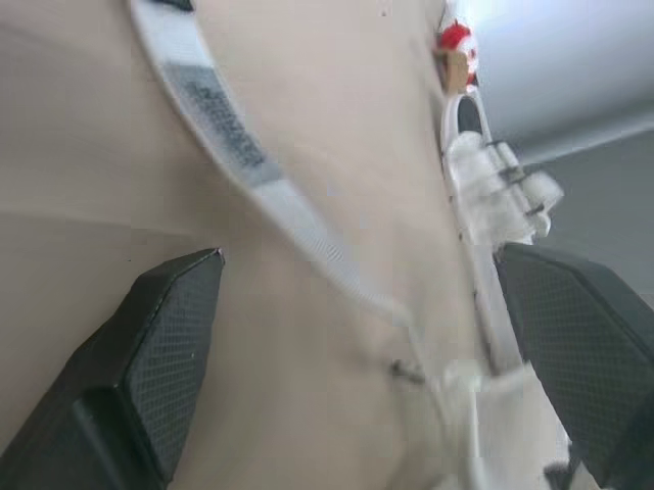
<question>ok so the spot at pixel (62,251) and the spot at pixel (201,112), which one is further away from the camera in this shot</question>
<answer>the spot at pixel (201,112)</answer>
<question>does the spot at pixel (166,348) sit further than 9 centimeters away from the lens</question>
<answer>no</answer>
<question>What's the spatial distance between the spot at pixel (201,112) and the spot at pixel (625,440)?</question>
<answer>11.4 centimeters</answer>
